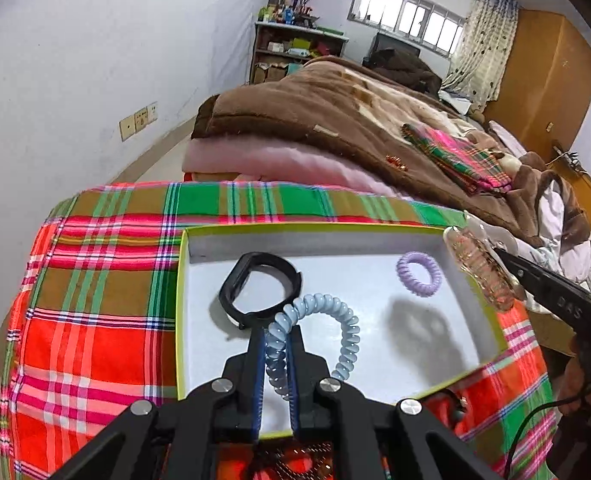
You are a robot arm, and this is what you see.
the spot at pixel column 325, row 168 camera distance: 16 in
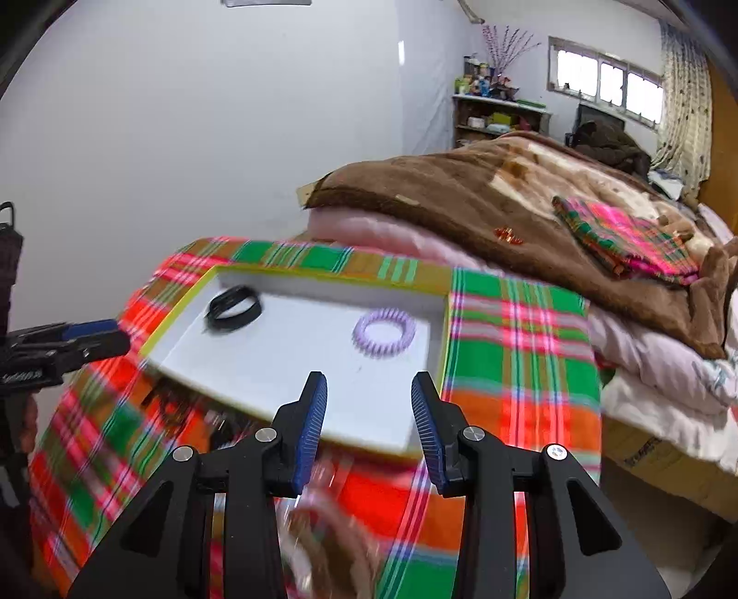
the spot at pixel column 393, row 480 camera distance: 7 in
